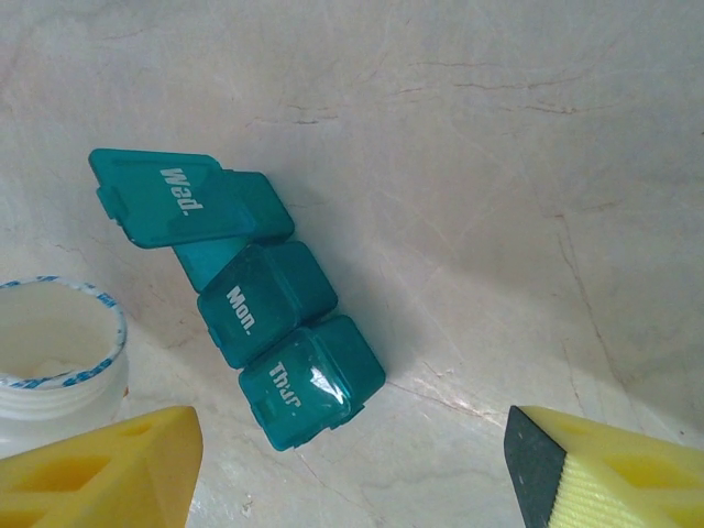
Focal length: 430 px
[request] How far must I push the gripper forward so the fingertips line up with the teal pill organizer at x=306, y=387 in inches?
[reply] 1.1
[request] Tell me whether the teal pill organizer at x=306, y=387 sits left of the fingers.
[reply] Yes.
